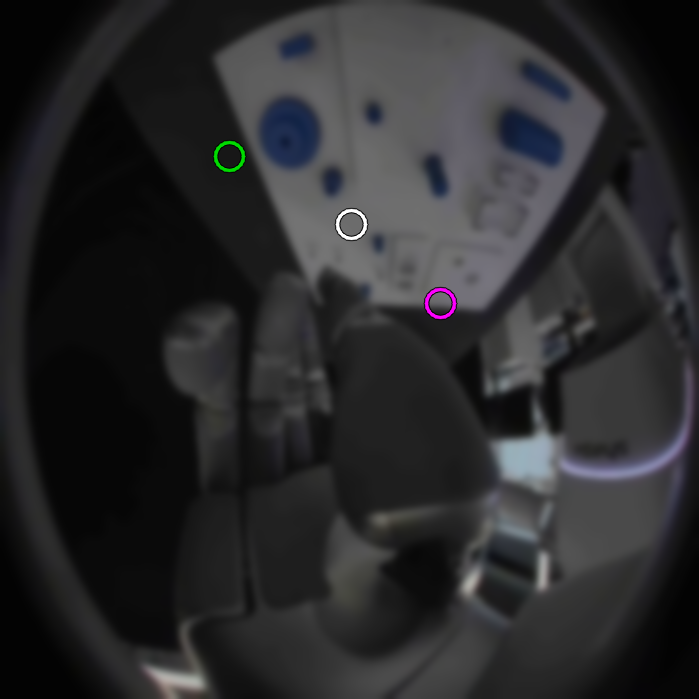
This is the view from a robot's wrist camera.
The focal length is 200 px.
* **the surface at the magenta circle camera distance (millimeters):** 373
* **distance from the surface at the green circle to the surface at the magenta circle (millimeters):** 410
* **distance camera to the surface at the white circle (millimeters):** 247
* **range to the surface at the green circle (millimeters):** 165
